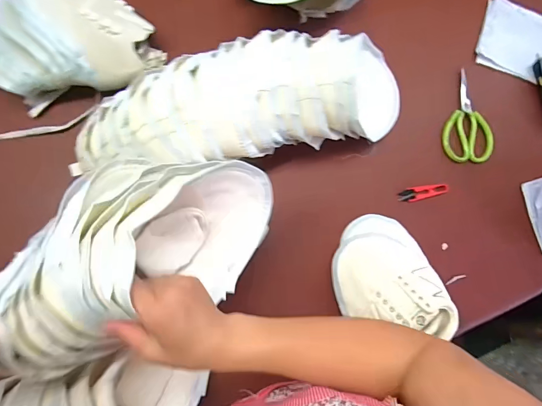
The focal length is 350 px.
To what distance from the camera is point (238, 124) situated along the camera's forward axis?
1.676ft

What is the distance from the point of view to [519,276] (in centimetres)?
68.3

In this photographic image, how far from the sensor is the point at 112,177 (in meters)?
0.404

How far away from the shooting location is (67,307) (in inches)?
13.64

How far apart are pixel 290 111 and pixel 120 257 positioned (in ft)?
1.062

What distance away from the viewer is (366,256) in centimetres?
60.3

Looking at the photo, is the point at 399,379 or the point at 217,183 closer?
the point at 399,379

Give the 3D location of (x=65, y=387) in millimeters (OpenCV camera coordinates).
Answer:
(-268, 241, 452)

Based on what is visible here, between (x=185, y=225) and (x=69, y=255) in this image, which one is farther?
(x=185, y=225)

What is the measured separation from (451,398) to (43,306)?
1.259ft

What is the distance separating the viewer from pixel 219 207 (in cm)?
43.6

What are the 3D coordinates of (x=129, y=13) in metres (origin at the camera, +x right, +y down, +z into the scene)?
(-0.228, -0.306, 0.559)

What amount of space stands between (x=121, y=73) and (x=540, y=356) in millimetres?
1485

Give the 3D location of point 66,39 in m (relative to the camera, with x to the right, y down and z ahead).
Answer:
(-0.292, -0.233, 0.494)

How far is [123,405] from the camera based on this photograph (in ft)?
1.623

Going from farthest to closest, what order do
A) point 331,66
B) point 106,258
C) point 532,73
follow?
point 532,73, point 331,66, point 106,258

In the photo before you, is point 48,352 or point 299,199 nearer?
point 48,352

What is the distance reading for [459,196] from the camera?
0.852 m

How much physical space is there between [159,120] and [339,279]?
0.396 meters

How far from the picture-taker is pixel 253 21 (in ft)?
2.153

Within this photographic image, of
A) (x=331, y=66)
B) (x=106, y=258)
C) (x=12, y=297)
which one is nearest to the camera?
(x=106, y=258)

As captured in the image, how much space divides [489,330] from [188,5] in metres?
1.581

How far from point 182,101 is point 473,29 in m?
0.648
